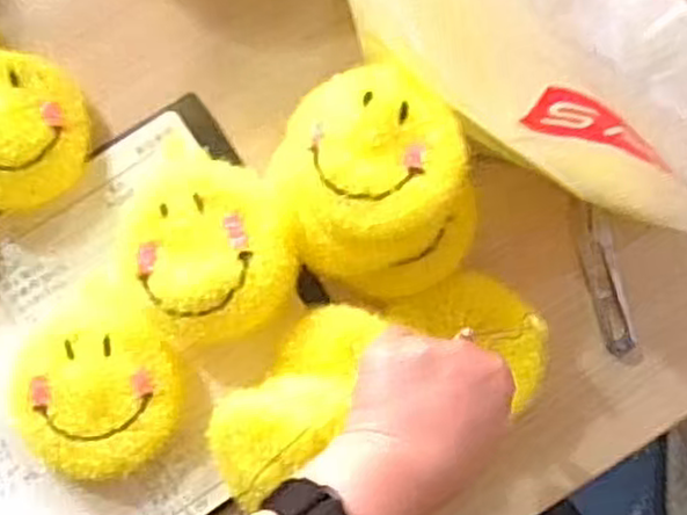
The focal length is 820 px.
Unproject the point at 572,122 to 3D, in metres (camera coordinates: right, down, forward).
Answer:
(0.108, -0.063, 0.385)

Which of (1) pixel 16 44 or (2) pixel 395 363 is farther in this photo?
(1) pixel 16 44

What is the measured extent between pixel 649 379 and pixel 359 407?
10.63 inches

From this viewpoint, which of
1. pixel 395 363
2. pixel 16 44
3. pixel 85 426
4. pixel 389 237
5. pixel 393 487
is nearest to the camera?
pixel 393 487

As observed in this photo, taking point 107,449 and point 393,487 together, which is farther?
point 107,449

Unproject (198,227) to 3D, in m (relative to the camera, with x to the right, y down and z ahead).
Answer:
(-0.091, -0.018, 0.528)

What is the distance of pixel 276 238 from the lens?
51.5 cm

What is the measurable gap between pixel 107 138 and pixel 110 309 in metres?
0.123

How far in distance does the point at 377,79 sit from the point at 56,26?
0.252m

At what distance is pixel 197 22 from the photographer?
604mm

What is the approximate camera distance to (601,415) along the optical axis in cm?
58.8

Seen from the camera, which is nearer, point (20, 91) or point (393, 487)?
point (393, 487)

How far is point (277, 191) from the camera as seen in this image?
51.1 centimetres

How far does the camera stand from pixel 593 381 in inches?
23.01

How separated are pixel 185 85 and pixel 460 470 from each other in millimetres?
346

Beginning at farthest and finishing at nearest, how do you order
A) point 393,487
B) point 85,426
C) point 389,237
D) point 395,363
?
point 85,426 > point 389,237 > point 395,363 > point 393,487

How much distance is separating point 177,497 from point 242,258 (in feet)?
0.586

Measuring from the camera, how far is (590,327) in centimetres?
58.4

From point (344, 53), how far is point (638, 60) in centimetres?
34.4

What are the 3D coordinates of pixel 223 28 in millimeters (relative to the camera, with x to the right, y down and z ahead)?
(-85, -162, 601)

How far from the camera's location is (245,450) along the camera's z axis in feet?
1.681

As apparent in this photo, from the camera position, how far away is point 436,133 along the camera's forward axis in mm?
491

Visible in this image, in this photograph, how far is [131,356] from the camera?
549mm
